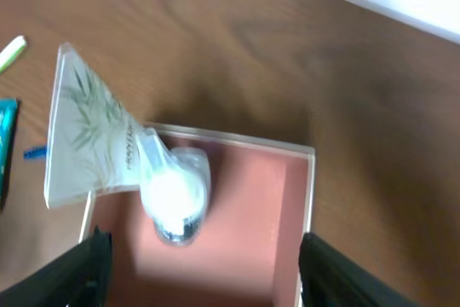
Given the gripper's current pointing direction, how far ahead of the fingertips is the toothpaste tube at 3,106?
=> Roughly 26.2 cm ahead of the tips.
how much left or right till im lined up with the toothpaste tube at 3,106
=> 25.3 cm left, roughly.
